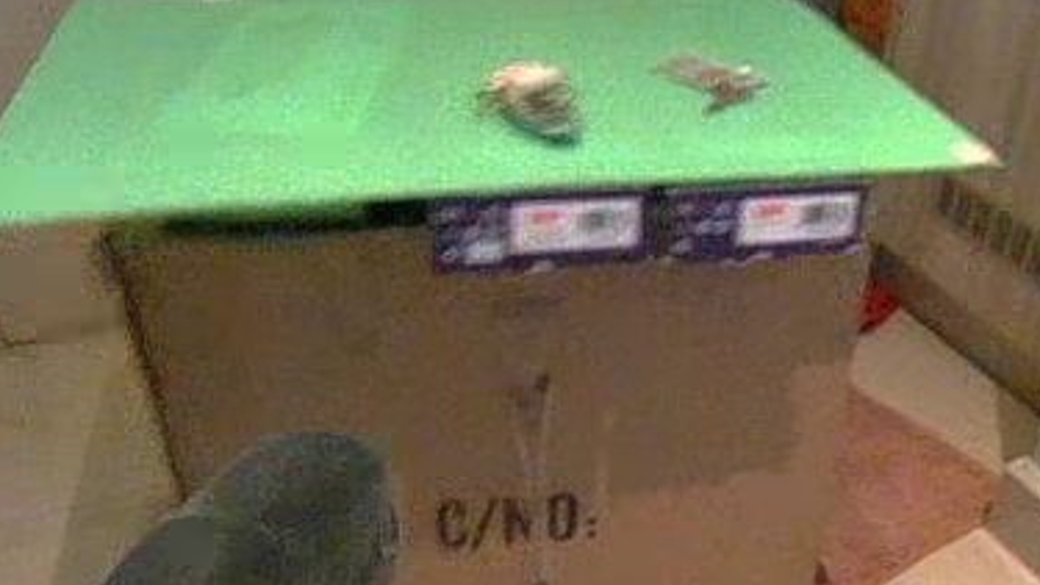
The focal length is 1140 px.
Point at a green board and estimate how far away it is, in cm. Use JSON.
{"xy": [320, 95], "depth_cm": 73.8}
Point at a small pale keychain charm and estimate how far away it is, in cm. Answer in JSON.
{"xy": [531, 95], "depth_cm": 71.4}
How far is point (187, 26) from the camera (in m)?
0.866
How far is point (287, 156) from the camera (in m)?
0.651
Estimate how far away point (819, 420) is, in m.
0.861
